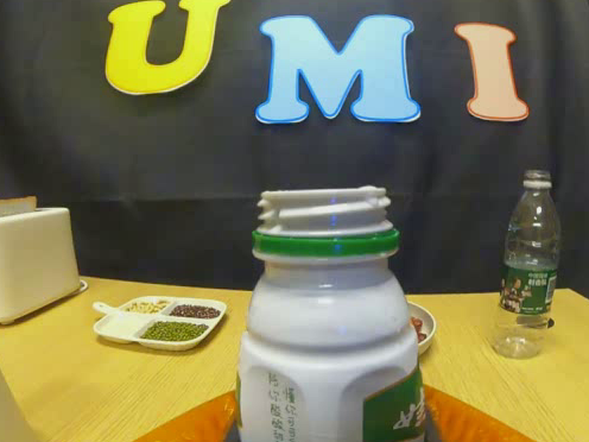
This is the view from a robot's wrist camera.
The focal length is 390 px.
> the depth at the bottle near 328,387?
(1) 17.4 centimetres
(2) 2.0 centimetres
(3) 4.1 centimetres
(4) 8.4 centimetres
4
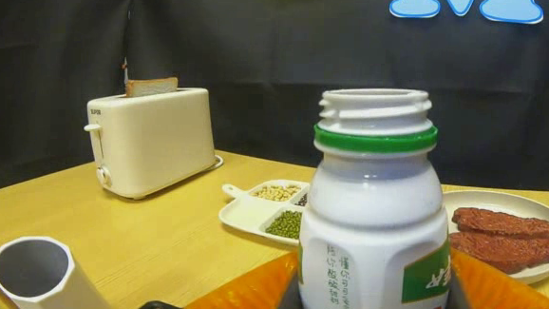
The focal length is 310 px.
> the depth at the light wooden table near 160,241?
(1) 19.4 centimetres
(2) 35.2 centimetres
2
